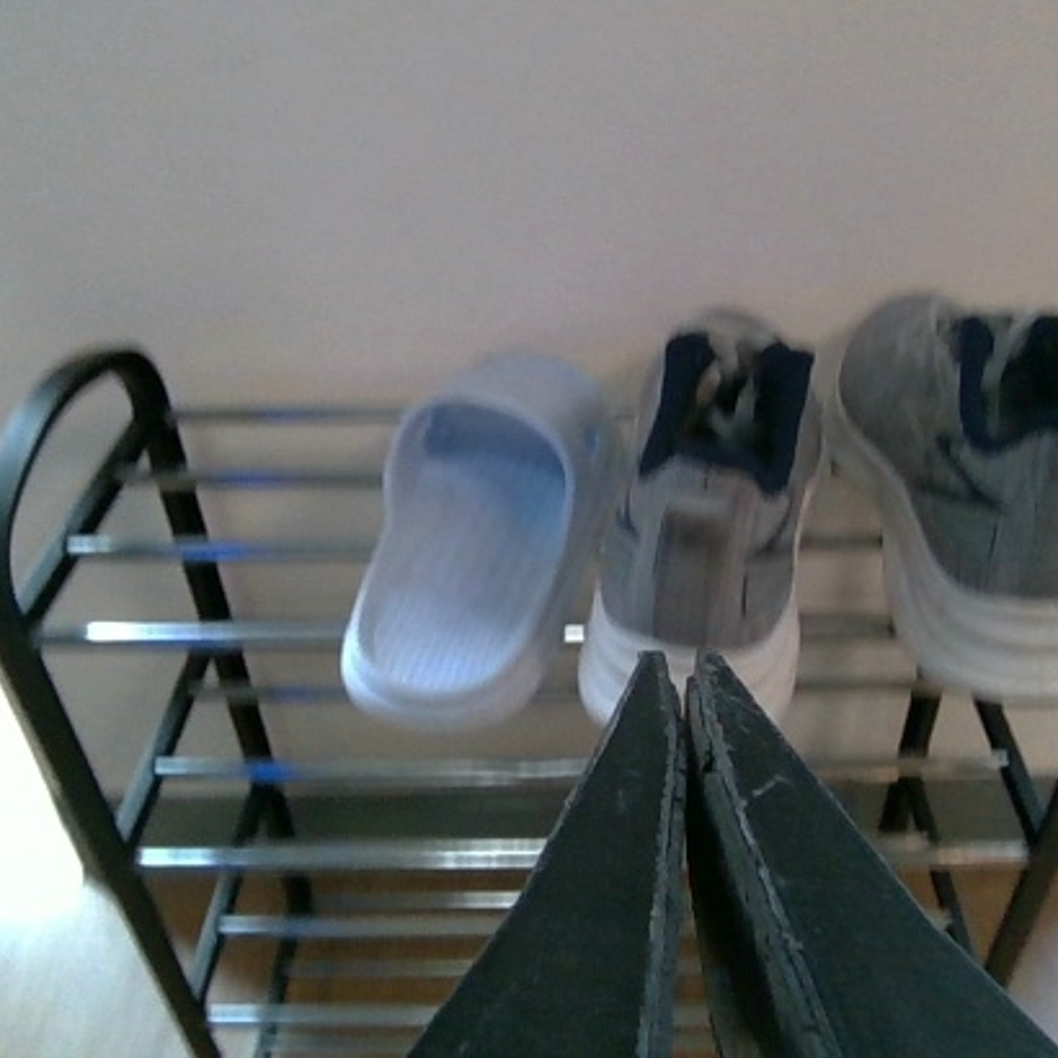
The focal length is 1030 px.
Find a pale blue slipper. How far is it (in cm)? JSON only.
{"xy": [504, 463], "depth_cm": 49.3}
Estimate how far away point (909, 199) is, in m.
0.533
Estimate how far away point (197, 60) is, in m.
0.492
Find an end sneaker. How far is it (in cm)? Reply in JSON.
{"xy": [968, 419], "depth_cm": 38.1}
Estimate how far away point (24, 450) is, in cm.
43.8
